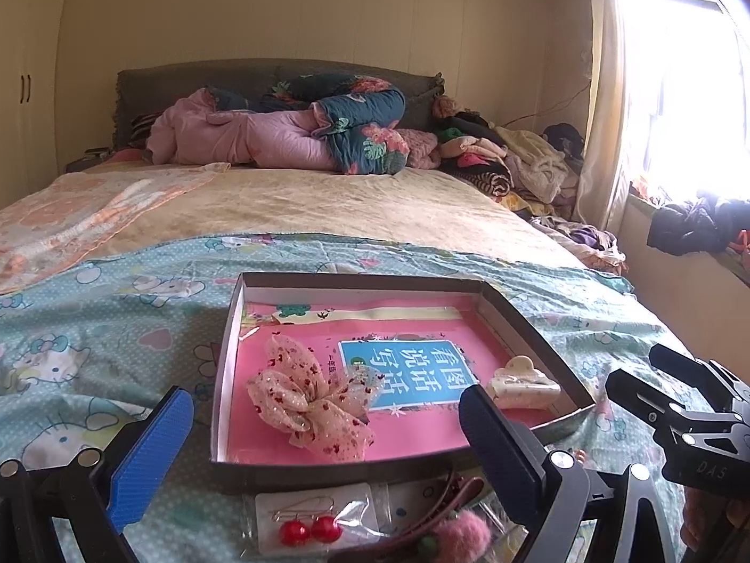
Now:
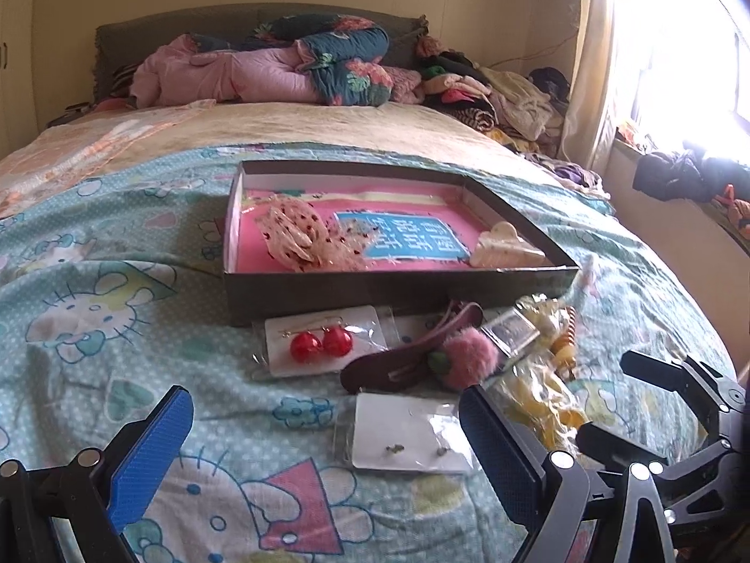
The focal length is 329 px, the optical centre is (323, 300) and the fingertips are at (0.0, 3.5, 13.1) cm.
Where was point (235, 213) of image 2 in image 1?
[231, 351]
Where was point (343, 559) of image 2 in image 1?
out of view
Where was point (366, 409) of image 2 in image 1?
out of view
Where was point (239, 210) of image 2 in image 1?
[236, 339]
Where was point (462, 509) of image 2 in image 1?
out of view
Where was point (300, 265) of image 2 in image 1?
[294, 435]
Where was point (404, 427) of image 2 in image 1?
out of view
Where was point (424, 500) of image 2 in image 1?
out of view
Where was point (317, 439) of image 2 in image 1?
out of view
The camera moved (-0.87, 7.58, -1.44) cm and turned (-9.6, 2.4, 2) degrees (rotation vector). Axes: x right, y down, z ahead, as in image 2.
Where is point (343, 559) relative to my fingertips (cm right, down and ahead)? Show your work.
Match in image 1: out of view, so can't triangulate
Depth ≈ 11.1 cm
Right of the camera ≈ 0.9 cm
Down from the camera ≈ 11.4 cm
From the fingertips = (right, down, depth) - fingertips = (0.9, 11.4, 11.1) - (0.0, 3.5, 13.1) = (0.9, 7.9, -2.0) cm
Is that point where the fingertips would close? no
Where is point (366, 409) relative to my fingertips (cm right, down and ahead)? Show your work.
Match in image 1: out of view, so can't triangulate
Depth ≈ 16.1 cm
Right of the camera ≈ 2.2 cm
Down from the camera ≈ 5.6 cm
From the fingertips = (right, down, depth) - fingertips = (2.2, 5.6, 16.1) - (0.0, 3.5, 13.1) = (2.2, 2.1, 3.0) cm
Is that point where the fingertips would close? no
